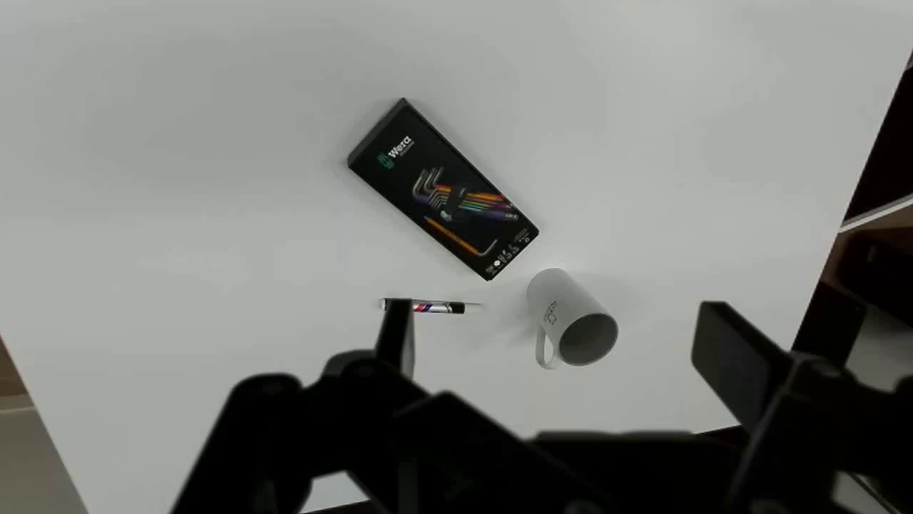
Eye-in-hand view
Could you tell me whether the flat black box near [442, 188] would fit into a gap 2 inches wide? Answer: no
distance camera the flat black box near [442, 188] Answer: 24.3 inches
